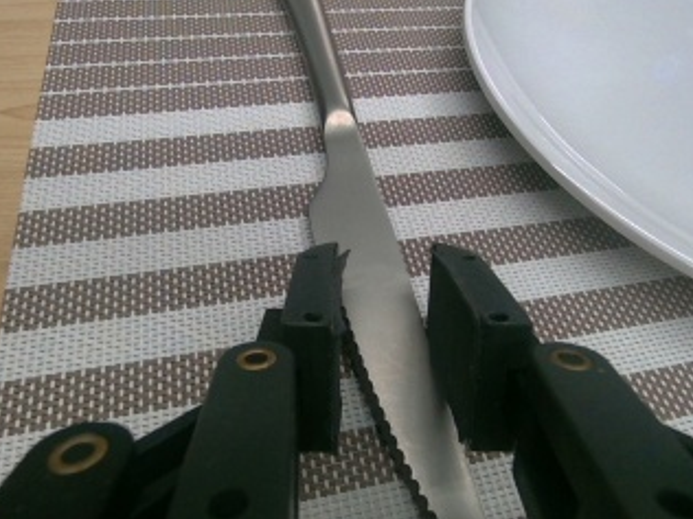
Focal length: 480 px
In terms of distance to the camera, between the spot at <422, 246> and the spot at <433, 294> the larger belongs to the spot at <422, 246>.
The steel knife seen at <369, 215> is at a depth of 12.3 centimetres.
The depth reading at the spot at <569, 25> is 18.2 centimetres.
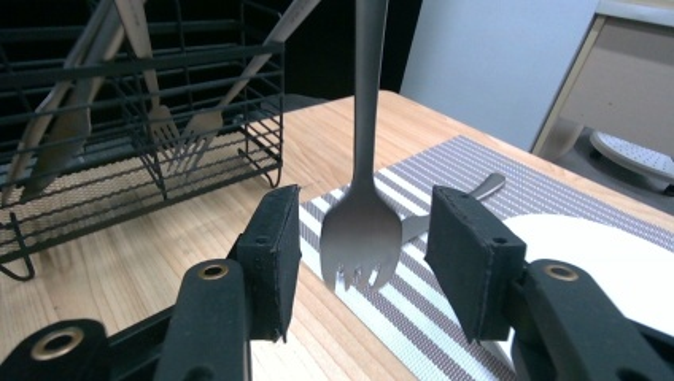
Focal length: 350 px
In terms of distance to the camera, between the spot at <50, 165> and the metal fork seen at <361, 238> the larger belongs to the spot at <50, 165>.
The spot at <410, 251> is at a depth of 27.5 centimetres.
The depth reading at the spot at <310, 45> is 127.4 centimetres.
